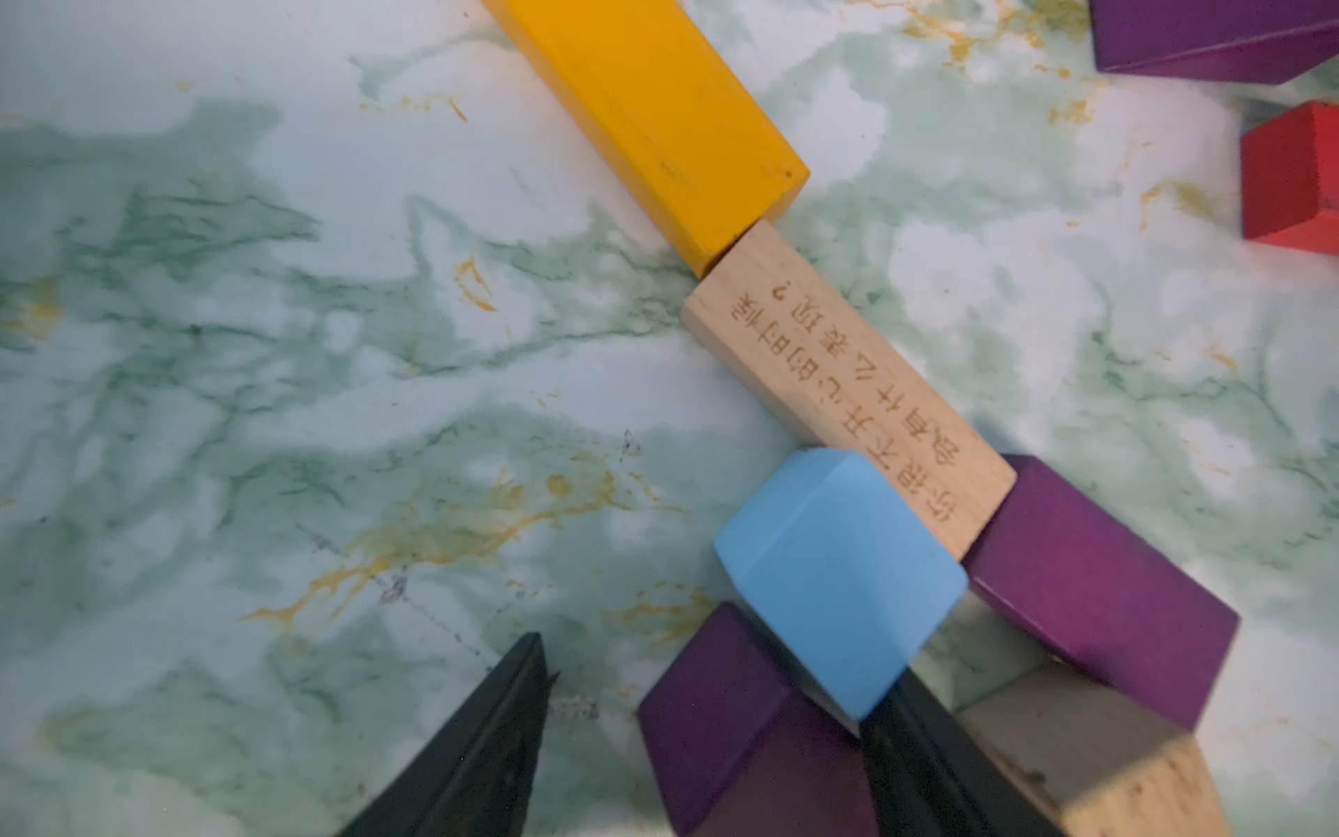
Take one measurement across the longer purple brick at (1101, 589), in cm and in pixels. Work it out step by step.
True size: about 3.0 cm
Edges: (1056, 651), (1140, 538)
Size in pixels = sqrt((1140 - 1056)^2 + (651 - 538)^2) = 141 px
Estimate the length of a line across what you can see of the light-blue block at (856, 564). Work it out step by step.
True size: about 3.2 cm
Edges: (775, 635), (915, 515)
Size in pixels = sqrt((915 - 775)^2 + (635 - 515)^2) = 184 px
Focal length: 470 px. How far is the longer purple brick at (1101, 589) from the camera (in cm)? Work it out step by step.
Distance = focal length * true size / size in pixels = 470 * 3.0 / 141 = 10.0 cm
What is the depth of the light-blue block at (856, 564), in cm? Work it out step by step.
Distance = focal length * true size / size in pixels = 470 * 3.2 / 184 = 8.2 cm
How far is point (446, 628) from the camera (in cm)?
9.8
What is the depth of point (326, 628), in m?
0.095
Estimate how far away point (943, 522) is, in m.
0.097
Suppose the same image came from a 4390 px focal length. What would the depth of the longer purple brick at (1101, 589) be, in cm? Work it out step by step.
Distance = focal length * true size / size in pixels = 4390 * 3.0 / 141 = 93.4 cm
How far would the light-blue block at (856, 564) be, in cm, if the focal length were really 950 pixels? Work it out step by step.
Distance = focal length * true size / size in pixels = 950 * 3.2 / 184 = 16.5 cm
